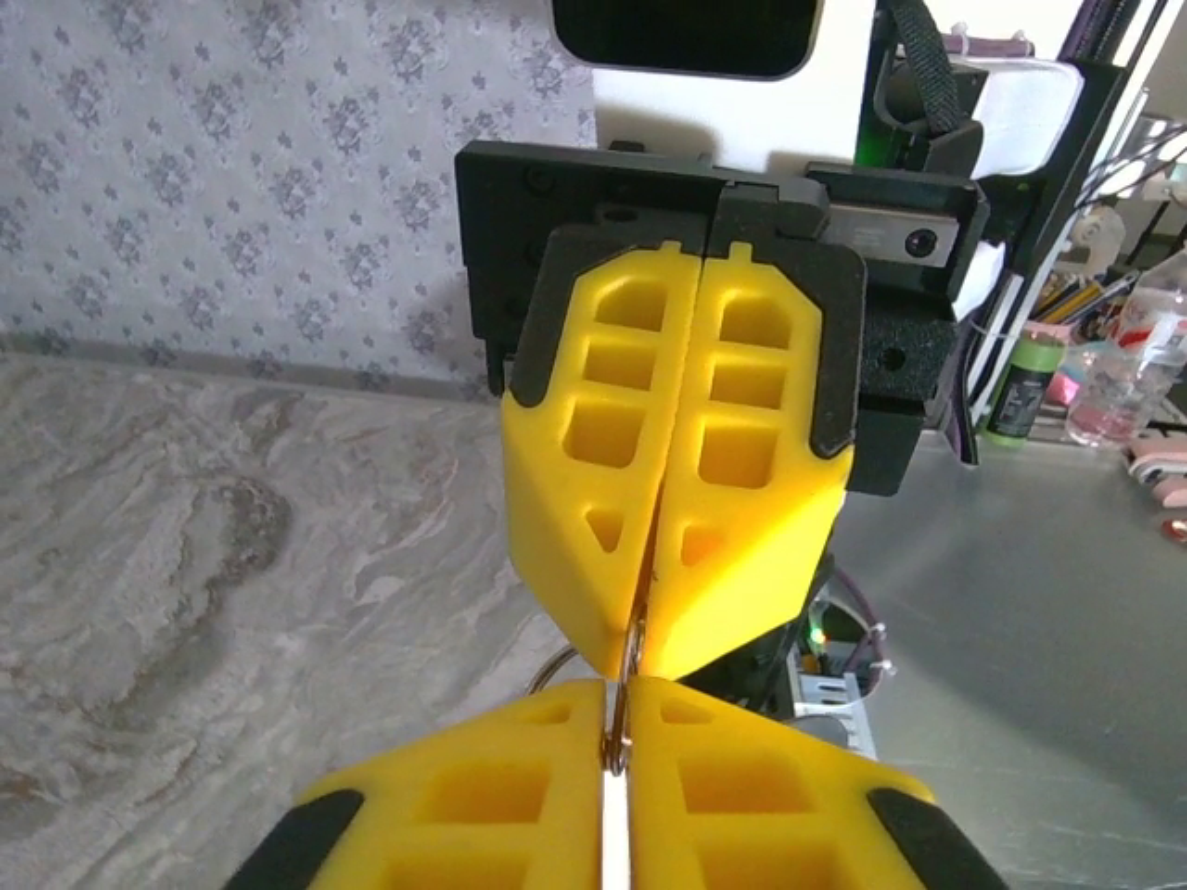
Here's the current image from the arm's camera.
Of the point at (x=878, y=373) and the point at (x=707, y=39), the point at (x=878, y=373) is lower.
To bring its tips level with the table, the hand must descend 31.9 cm.
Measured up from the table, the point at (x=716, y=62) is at 38.3 cm.
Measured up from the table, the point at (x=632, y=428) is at 34.2 cm.
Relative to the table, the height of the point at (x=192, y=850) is 0.0 cm.
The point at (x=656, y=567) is 33.5 cm above the table.
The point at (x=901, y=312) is 34.1 cm above the table.
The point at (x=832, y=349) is 35.2 cm above the table.
